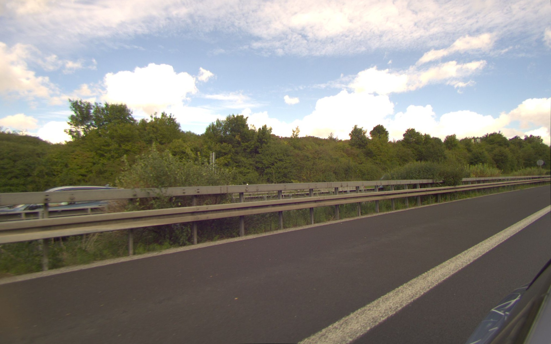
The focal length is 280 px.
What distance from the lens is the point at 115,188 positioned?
5.34 m

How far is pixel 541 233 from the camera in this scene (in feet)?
22.2

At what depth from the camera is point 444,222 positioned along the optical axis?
8.10 m

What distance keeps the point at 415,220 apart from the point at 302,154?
143 ft

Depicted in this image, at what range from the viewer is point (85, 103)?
41613 mm

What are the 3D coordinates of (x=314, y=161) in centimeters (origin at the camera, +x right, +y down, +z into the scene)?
(798, -133, 5316)

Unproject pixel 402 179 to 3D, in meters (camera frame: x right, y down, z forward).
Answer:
(5.79, 0.47, 12.63)

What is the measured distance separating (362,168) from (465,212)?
1911 inches

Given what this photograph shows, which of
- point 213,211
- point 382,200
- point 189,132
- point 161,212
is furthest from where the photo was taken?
point 189,132

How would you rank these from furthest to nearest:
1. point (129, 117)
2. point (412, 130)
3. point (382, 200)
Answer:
point (412, 130) > point (129, 117) > point (382, 200)

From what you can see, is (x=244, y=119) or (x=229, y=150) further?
(x=244, y=119)

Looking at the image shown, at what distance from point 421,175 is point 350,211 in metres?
9.01

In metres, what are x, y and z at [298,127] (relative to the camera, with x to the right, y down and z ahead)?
(5.38, -7.92, 56.55)

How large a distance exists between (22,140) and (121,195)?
43405 mm

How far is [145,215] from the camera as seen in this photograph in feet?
17.8

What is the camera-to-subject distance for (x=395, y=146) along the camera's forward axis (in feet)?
248

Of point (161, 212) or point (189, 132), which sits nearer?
point (161, 212)

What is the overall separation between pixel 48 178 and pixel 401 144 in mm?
75596

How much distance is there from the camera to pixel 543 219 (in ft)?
28.7

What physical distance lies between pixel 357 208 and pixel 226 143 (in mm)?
34263

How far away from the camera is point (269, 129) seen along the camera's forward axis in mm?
56813

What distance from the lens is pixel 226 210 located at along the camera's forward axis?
21.7 ft

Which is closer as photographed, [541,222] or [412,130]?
[541,222]
